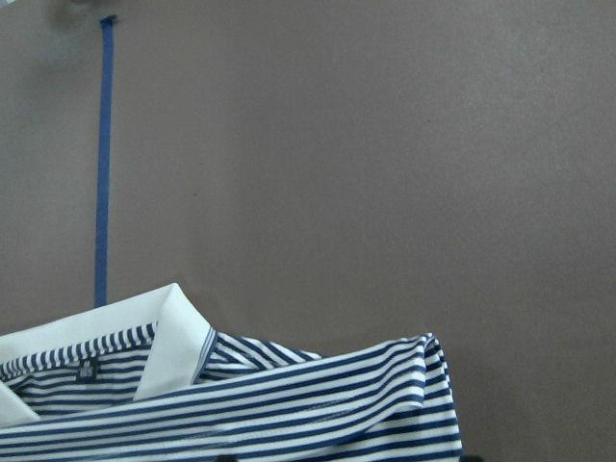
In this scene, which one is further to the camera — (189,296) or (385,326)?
(189,296)

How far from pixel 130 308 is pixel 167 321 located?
0.109 feet

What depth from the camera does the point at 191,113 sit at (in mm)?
304

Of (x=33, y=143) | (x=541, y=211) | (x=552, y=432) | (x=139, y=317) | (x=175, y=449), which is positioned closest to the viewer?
(x=552, y=432)

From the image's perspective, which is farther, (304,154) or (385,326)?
(304,154)

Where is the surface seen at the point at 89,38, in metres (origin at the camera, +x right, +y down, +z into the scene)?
(-0.175, -0.152, 0.353)

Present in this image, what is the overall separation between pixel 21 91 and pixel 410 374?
14.59 inches

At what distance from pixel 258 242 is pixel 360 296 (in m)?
0.070

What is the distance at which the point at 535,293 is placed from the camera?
21.5 centimetres

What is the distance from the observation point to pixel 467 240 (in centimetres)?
23.0

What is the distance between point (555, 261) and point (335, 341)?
117mm

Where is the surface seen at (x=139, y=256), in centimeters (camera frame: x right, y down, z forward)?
(-11.2, 1.8, 29.2)

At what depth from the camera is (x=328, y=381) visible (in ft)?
0.742

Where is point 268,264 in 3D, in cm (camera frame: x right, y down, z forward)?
(-2.4, 2.0, 26.2)

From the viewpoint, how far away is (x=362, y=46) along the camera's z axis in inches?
10.80

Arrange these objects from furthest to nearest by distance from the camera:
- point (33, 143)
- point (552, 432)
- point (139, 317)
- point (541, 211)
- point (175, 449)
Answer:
point (33, 143)
point (139, 317)
point (175, 449)
point (541, 211)
point (552, 432)

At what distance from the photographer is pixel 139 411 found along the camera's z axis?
257 millimetres

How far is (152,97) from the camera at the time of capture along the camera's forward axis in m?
0.318

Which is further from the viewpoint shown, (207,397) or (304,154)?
(304,154)

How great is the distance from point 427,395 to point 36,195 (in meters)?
0.306

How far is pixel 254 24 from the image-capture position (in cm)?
30.4

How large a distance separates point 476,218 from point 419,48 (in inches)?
4.24

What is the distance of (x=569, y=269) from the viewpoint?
0.697 ft
